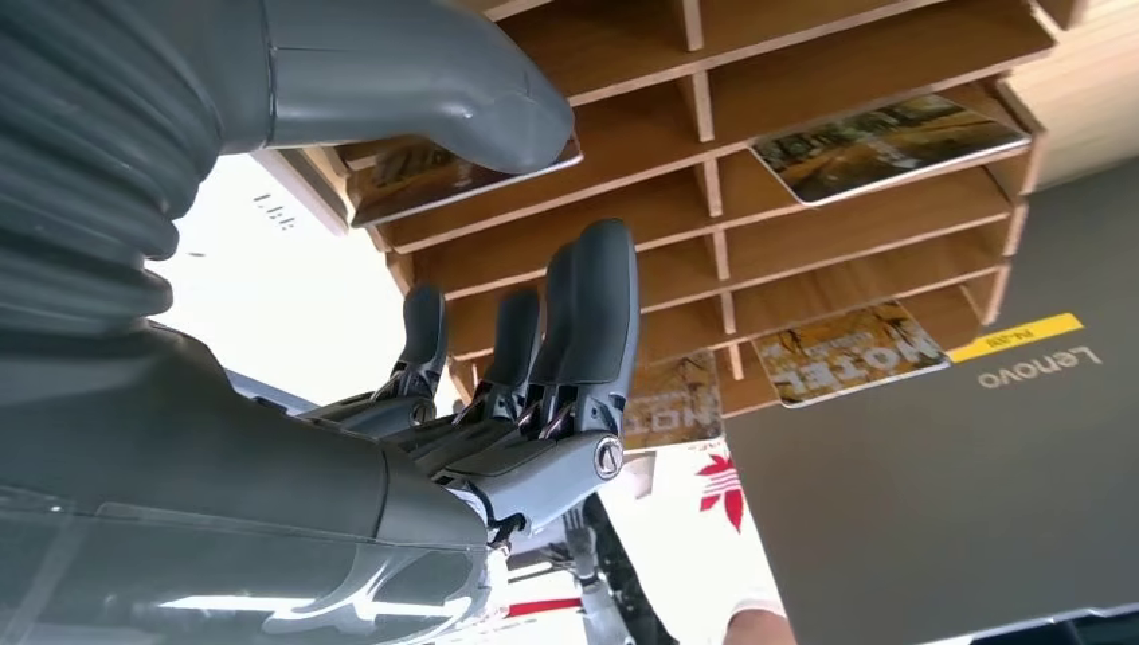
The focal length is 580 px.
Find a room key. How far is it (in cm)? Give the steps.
Position in the image: (888, 147)
Edges: (775, 174), (981, 115)
Span in pixels = sqrt((981 - 775)^2 + (174 - 115)^2) = 214 px
Actual span ≈ 5.4 cm
Distance from the camera = focal length * actual span / span in pixels = 580 * 5.4 / 214 = 14.6 cm
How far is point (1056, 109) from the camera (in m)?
0.33
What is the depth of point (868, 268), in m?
0.21
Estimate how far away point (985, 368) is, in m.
0.33
